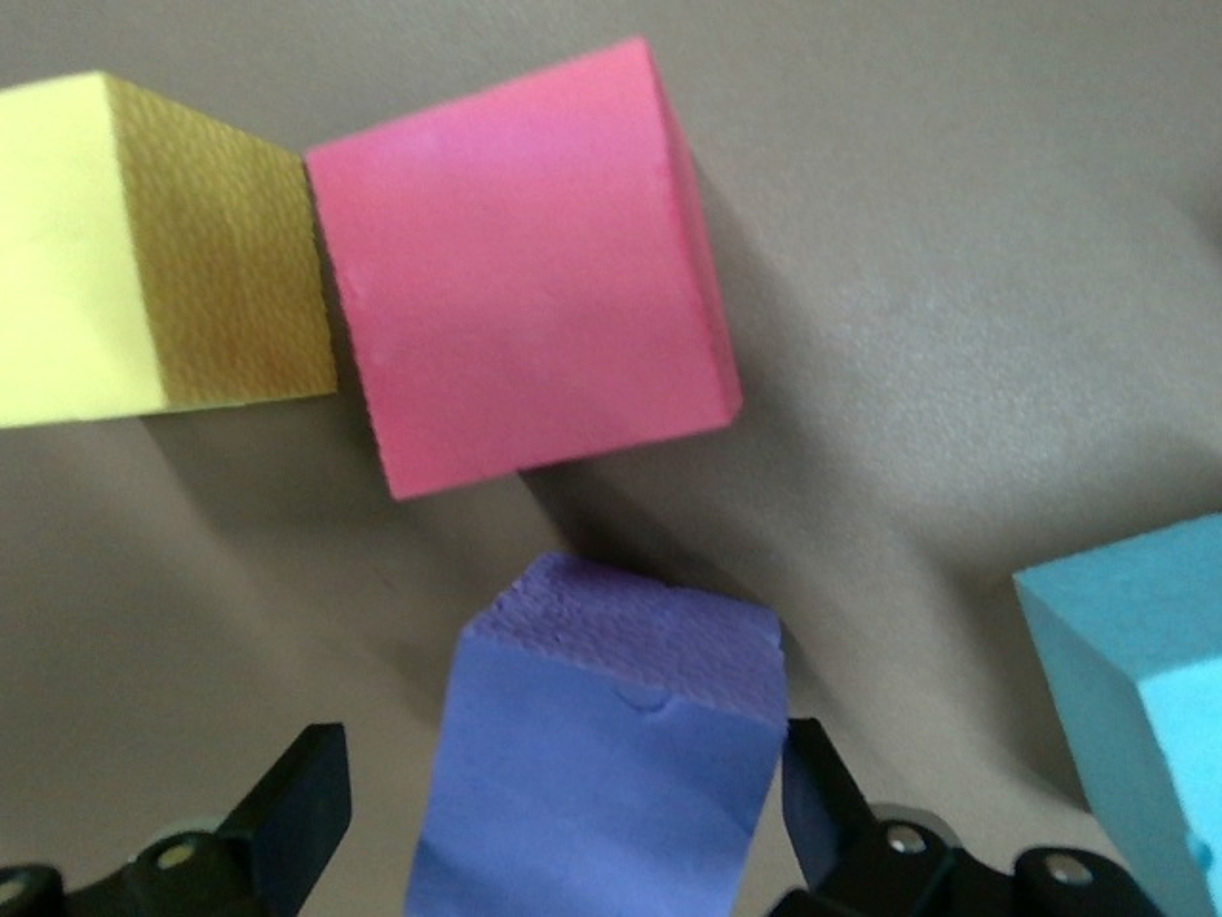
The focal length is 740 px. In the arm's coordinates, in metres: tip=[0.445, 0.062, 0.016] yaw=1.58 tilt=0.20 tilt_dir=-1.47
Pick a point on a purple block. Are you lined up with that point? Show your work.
Purple block: pixel (602, 767)
Spot straight below the gripper: (566, 730)
Gap right in the image: about 0.017 m
Gap up in the image: about 0.016 m, ignoring height (the point only appears below the landing spot because of the viewpoint)
Image right, in the arm's axes = (cos(yaw), sin(yaw)) = (cos(1.58), sin(1.58)) = (-0.009, 1.000)
Image up, in the arm's axes = (-sin(yaw), cos(yaw)) = (-1.000, -0.009)
Move = gap right * image right + gap up * image up = 0.017 * (-0.009, 1.000) + 0.016 * (-1.000, -0.009) = (-0.016, 0.017) m
New position = tip + move = (0.445, 0.062) + (-0.016, 0.017) = (0.429, 0.079) m
Distance to move = sqrt((-0.016)^2 + 0.017^2) = 0.023 m
Lined up (within 0.02 m)? 0.023 >= 0.02, so no
